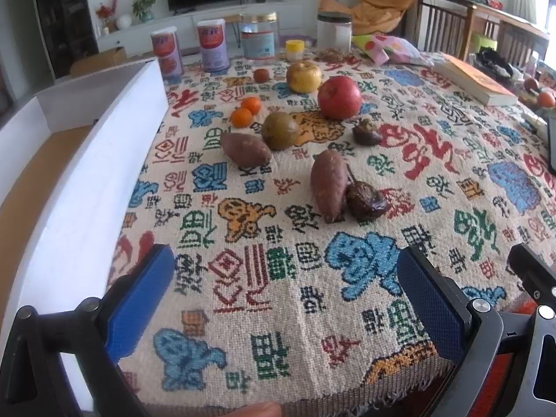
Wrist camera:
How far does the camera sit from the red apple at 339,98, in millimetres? 371 millimetres or so.
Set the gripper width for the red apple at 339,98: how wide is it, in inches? Around 2.5 inches across.
